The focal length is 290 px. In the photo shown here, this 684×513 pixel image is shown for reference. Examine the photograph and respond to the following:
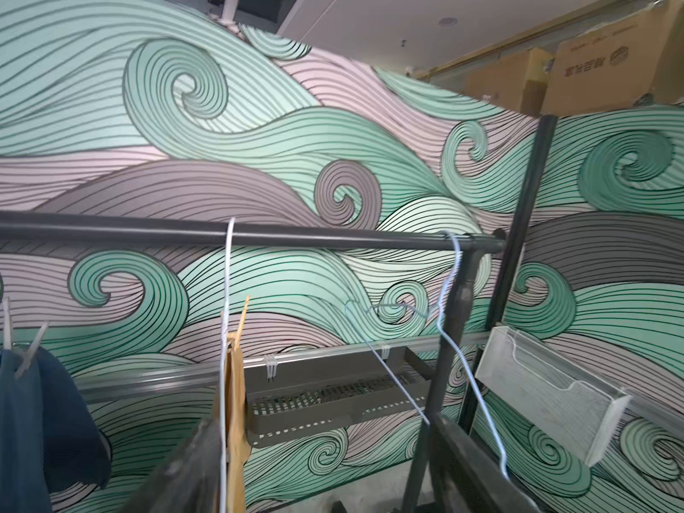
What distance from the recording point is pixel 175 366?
516mm

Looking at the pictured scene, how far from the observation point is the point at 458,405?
93.0 cm

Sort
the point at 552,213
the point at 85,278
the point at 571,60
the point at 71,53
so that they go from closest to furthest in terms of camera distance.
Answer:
the point at 71,53 → the point at 85,278 → the point at 552,213 → the point at 571,60

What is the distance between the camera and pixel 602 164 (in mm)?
669

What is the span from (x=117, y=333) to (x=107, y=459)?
0.17 meters

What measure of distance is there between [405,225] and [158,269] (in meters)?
0.50

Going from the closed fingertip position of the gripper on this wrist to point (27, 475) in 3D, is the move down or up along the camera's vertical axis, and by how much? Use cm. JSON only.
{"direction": "down", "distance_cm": 15.0}

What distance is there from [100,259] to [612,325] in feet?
3.24

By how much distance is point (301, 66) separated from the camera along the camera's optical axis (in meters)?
0.49

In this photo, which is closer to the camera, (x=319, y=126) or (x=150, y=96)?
(x=150, y=96)

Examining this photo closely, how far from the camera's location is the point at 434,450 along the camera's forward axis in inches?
3.48

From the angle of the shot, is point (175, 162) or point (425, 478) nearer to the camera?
point (175, 162)

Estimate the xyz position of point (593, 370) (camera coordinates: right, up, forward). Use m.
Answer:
(0.556, -0.237, 0.676)

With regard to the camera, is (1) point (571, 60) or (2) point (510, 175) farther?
(1) point (571, 60)

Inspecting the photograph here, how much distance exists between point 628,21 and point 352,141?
183.3 cm

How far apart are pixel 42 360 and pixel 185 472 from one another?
42.7 centimetres

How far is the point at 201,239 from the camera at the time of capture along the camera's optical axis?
0.722 feet

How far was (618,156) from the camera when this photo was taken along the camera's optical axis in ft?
2.12

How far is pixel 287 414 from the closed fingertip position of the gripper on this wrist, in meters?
0.42

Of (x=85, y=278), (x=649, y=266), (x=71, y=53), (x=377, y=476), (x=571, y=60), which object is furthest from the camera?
(x=571, y=60)

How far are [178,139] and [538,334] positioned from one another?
0.91 metres

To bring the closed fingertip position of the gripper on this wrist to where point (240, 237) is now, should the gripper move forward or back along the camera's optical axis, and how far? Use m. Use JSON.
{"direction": "forward", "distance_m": 0.138}

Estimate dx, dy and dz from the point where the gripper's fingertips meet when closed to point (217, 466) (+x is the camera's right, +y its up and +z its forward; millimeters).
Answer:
(-32, -9, -9)

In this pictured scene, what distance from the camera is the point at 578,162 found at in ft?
2.32

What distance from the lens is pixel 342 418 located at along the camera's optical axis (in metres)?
0.52

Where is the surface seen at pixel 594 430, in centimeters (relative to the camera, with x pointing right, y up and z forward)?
(49.7, -32.3, 59.9)

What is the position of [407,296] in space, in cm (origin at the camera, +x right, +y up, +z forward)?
(15.8, -9.4, 72.5)
